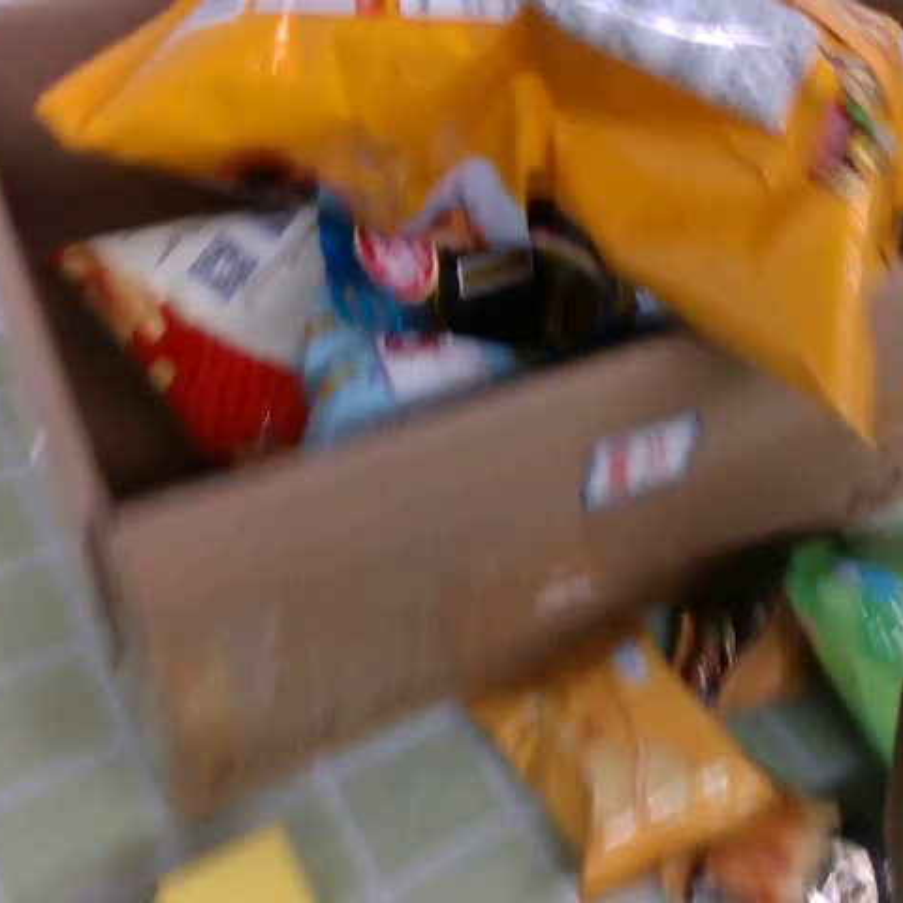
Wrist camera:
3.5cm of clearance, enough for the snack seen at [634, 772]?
No
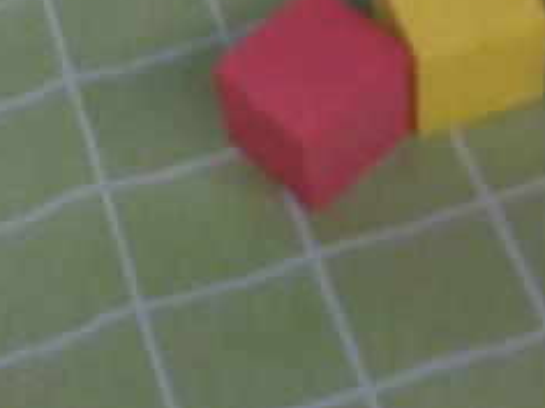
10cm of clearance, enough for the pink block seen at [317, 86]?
Yes
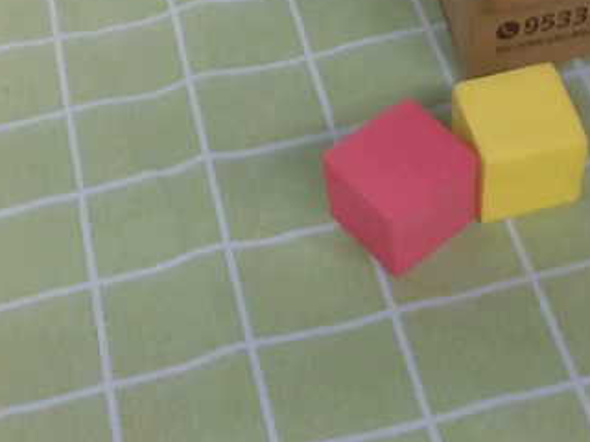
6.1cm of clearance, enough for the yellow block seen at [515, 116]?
Yes
